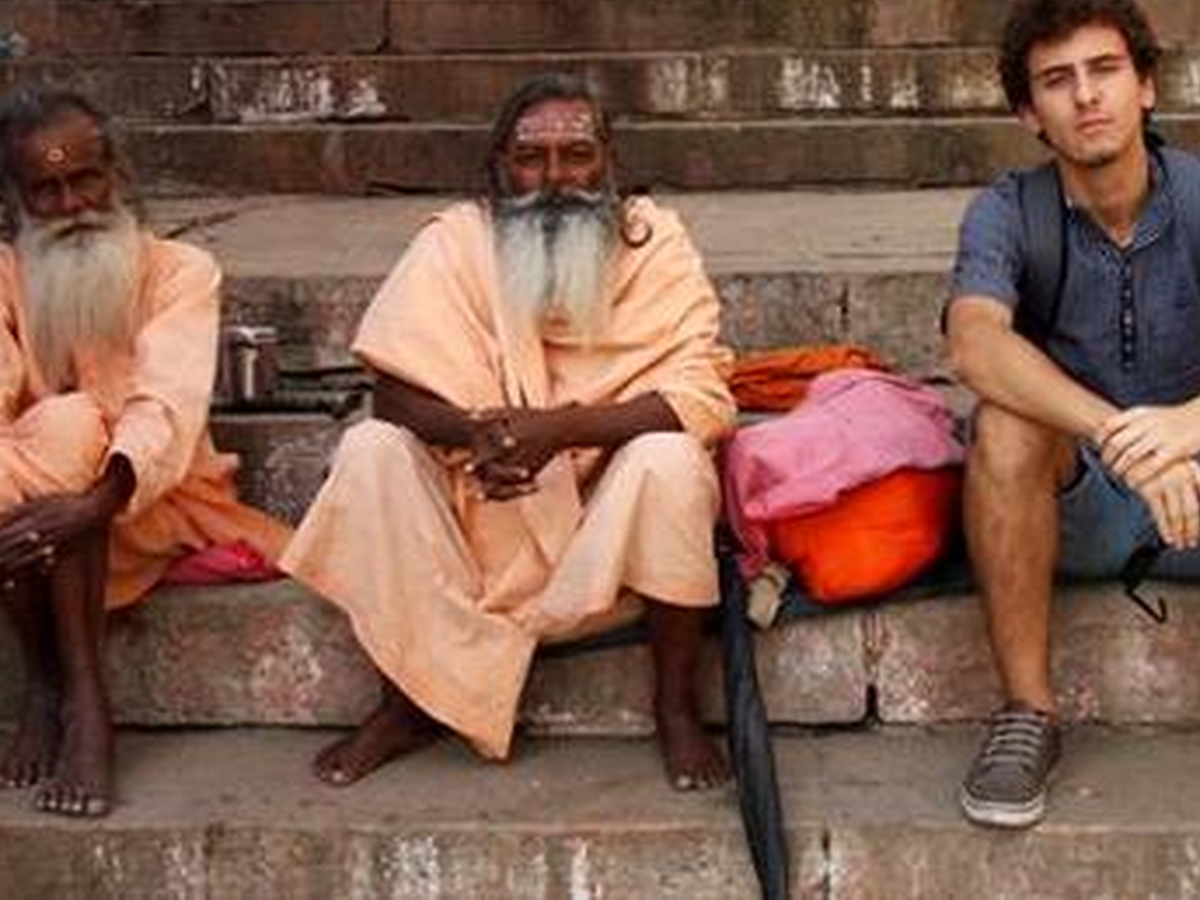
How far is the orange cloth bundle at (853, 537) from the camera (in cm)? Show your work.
Edge pixels: (777, 559), (960, 480)
True size ≈ 37.7 cm
Size in the image = √((960 − 777)² + (559 − 480)²) = 199 px
Focal length ≈ 1810 px
Depth = focal length × true size / size in the image = 1810 × 37.7 / 199 = 342.9 cm
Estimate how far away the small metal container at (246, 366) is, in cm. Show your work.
Edge pixels: (252, 324), (241, 408)
True size ≈ 19.4 cm
Size in the image = √((252 − 241)² + (408 − 324)²) = 85 px
Depth = focal length × true size / size in the image = 1810 × 19.4 / 85 = 413.1 cm
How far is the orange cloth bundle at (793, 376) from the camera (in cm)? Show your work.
Edge pixels: (729, 386), (888, 365)
True size ≈ 36.4 cm
Size in the image = √((888 − 729)² + (386 − 365)²) = 160 px
Depth = focal length × true size / size in the image = 1810 × 36.4 / 160 = 411.8 cm
